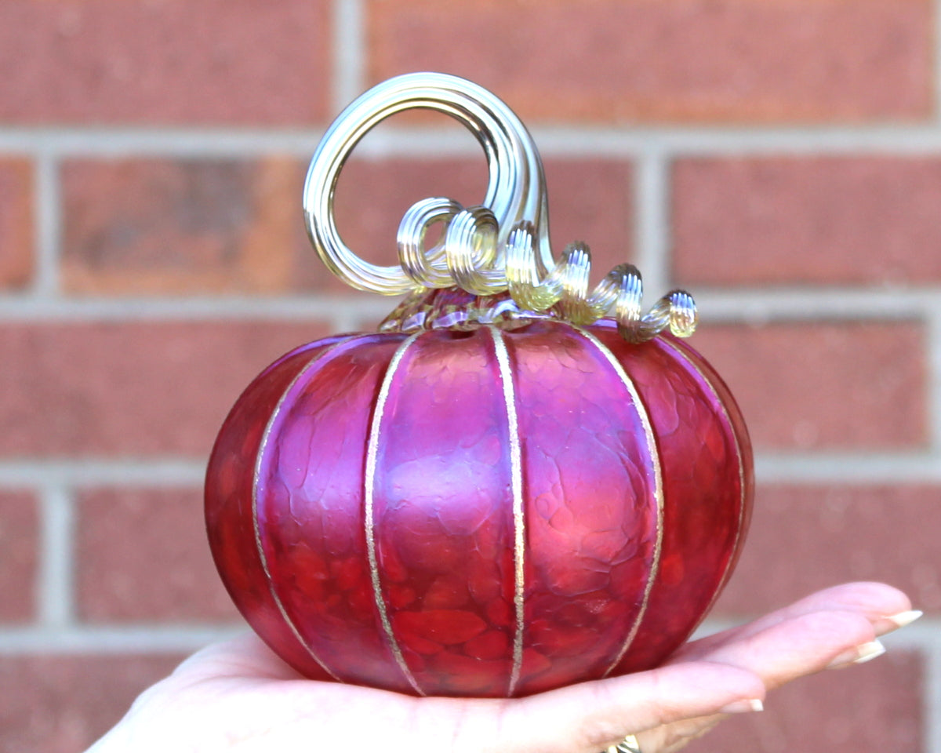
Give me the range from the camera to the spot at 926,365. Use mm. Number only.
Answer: 565
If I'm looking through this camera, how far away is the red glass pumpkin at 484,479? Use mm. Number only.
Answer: 366
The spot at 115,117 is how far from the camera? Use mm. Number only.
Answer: 570
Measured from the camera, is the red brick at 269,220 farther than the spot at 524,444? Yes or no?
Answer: yes
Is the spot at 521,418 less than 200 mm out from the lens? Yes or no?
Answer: no
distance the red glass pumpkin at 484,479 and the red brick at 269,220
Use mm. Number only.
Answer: 227
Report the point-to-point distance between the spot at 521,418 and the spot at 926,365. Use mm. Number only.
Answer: 242
